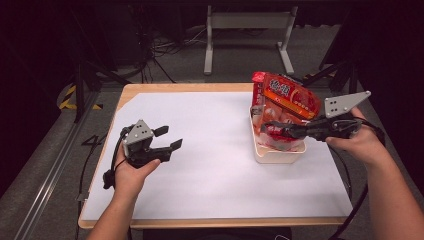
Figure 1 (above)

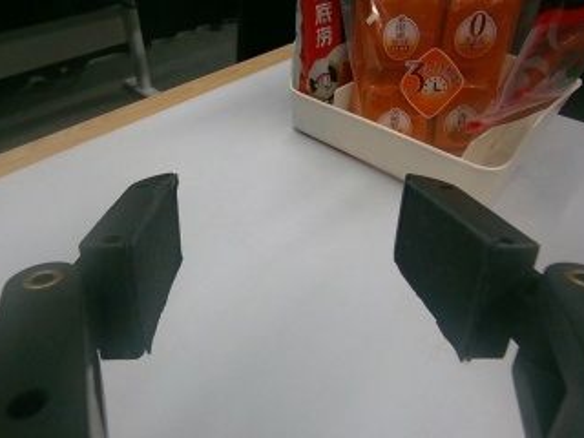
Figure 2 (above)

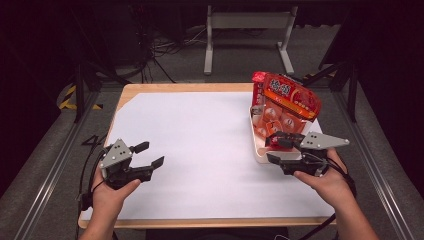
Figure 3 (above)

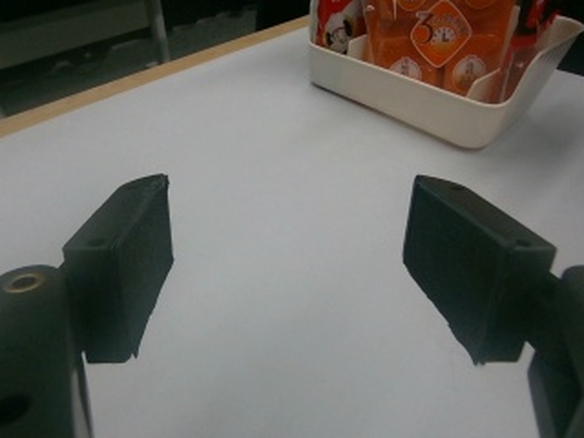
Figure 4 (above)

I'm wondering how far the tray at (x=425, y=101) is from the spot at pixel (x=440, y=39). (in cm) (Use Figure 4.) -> 8
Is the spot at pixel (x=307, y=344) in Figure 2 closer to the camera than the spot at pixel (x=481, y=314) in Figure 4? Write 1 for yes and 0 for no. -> 0
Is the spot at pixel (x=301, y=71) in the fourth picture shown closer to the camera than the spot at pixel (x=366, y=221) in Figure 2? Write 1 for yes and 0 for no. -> 0
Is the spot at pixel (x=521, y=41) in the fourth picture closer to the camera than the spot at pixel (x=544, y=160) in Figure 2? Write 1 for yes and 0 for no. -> 1
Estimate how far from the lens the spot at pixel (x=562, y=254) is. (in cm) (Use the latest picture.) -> 30
